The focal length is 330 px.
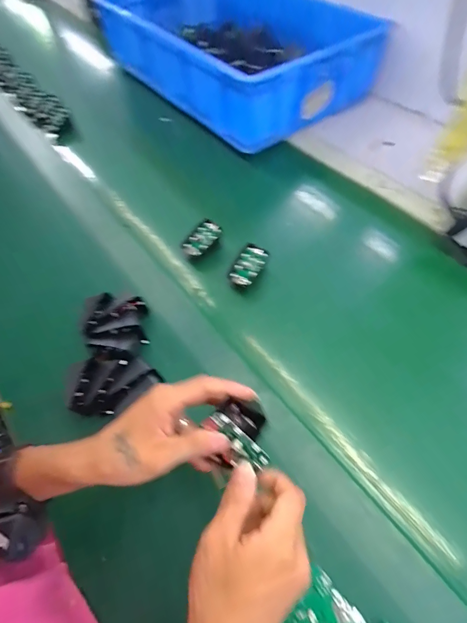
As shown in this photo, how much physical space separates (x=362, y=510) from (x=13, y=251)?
3.732ft

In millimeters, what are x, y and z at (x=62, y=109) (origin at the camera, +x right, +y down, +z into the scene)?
(-417, -492, 800)

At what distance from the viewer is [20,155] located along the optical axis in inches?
30.37

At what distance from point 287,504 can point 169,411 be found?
115 mm

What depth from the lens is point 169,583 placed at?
340 millimetres

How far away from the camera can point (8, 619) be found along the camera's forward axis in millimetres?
237

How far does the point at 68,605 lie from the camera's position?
311 millimetres

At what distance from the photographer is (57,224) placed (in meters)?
0.958

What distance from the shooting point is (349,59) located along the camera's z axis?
2.287 feet

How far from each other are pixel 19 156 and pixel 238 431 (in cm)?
84.4

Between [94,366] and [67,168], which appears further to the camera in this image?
[67,168]

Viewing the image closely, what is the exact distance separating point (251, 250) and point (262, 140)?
36.0 cm

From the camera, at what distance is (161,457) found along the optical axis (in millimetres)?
265

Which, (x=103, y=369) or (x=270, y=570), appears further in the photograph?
(x=103, y=369)

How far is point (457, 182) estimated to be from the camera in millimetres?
476

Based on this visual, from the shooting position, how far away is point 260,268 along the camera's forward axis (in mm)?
509

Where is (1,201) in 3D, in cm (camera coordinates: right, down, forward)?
(-60.7, -28.8, 86.1)

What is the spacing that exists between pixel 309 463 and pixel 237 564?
0.187 meters

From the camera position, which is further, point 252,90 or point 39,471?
point 252,90

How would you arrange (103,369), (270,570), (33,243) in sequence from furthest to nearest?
(33,243) > (103,369) > (270,570)

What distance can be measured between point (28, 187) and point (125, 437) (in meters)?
0.827

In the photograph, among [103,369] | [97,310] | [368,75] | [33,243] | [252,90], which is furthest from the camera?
[33,243]

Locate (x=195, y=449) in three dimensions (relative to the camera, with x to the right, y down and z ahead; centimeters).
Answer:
(-3.2, 11.6, 27.6)
